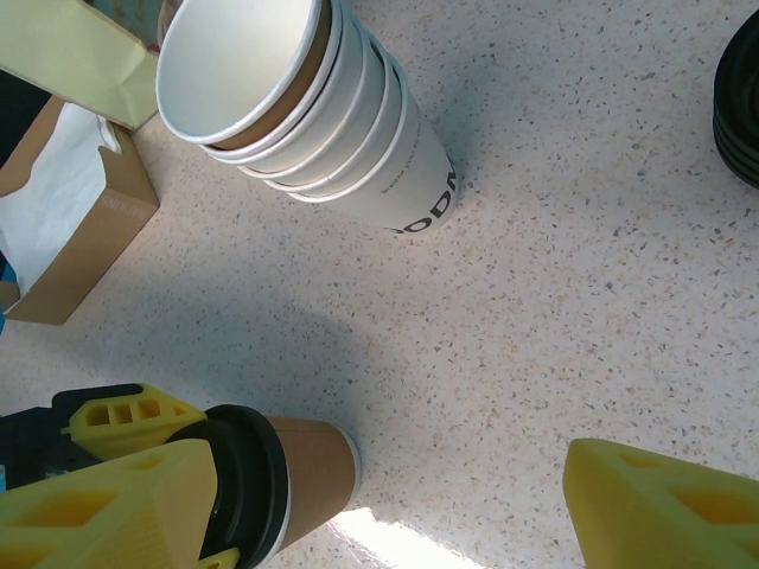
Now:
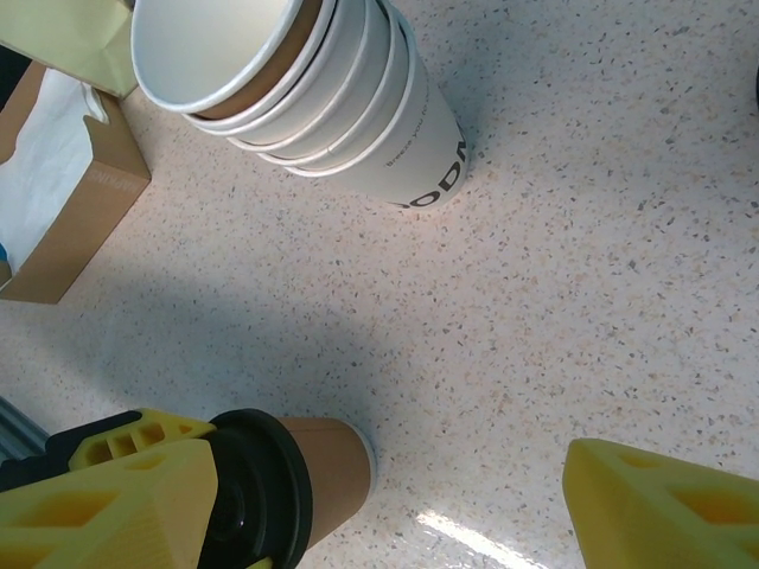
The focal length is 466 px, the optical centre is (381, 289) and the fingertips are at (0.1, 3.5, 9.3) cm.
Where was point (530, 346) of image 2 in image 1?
[516, 363]
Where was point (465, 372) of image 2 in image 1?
[455, 388]
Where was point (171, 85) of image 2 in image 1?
[189, 119]
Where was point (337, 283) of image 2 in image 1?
[335, 304]
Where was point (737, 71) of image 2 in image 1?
[697, 112]
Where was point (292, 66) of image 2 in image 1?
[298, 104]
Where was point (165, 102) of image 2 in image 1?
[184, 134]
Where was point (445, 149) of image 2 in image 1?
[436, 179]
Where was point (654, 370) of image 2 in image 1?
[631, 384]
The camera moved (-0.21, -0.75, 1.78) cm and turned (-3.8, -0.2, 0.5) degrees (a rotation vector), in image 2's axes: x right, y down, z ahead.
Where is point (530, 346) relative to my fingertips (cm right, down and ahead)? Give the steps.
Same point in image 1: (516, 363)
Lens distortion: small
Without the rotation = (516, 363) rotated by (3.8, 0.2, -0.5) degrees = (517, 330)
Disparity in y = 330 - 346 = -16 px
Pixels from centre = 330 - 289 = 41 px
Depth = (focal length * move down - pixels from centre * move ahead) / disparity = (466 * (-0.75) - 41 * 1.78) / (-16) = (-349.5 - 72.98) / (-16) = -422.48 / (-16) = 26.4 cm
Right of the camera = (x - centre x) * depth / focal length = (530 - 381) * 26.4 / 466 = 8.4 cm
Down from the camera = (y - centre y) * depth / focal length = (346 - 289) * 26.4 / 466 = 3.2 cm
Offset = (right, down, depth) - fingertips = (8.4, 3.2, 26.4) - (0.1, 3.5, 9.3) = (8.3, -0.3, 17.1) cm
Between the fingers? no
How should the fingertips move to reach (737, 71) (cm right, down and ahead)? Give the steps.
Same point in image 1: (697, 112)
Lens distortion: small
Without the rotation = (697, 112) rotated by (3.8, 0.2, -0.5) degrees = (707, 72)
Disparity in x = 707 - 737 = -30 px
Pixels from centre = 707 - 381 = 326 px
Depth = (focal length * move right - pixels from centre * move ahead) / disparity = (466 * (-0.21) - 326 * 1.78) / (-30) = (-97.86 - 580.28) / (-30) = -678.14 / (-30) = 22.6 cm
Right of the camera ~ 17.5 cm
Down from the camera ~ -10.7 cm
Offset = (right, down, depth) - fingertips = (17.5, -10.7, 22.6) - (0.1, 3.5, 9.3) = (17.4, -14.2, 13.3) cm
Between the fingers? no
